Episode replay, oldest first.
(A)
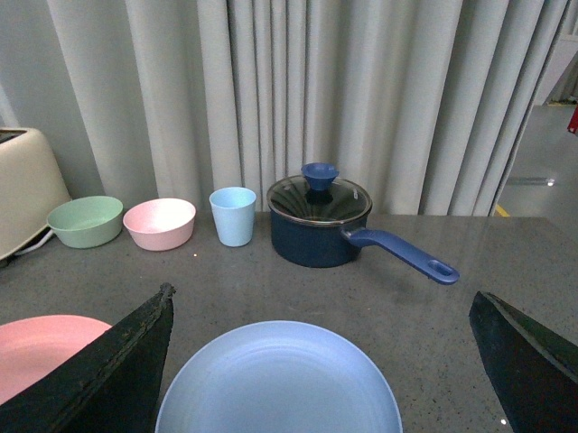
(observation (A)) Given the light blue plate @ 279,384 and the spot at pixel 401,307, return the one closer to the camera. light blue plate @ 279,384
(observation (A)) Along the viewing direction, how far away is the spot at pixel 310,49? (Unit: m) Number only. 0.575
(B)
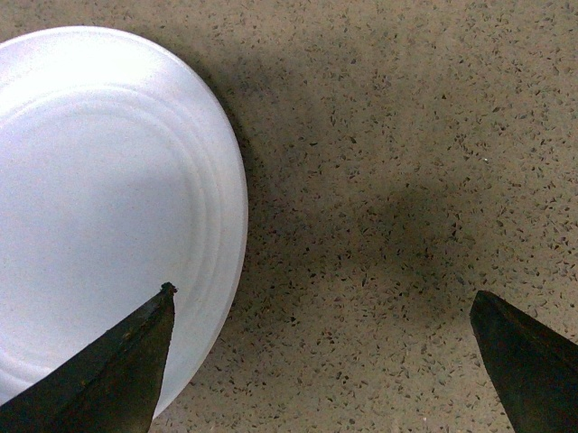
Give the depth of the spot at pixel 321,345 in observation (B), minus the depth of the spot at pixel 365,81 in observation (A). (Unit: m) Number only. -0.437
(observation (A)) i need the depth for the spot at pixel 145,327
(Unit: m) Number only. 0.082
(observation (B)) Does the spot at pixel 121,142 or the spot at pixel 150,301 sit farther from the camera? spot at pixel 121,142
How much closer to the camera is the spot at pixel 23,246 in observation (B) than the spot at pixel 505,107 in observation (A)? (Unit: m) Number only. 0.421
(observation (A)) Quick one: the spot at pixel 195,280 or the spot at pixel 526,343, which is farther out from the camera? spot at pixel 195,280
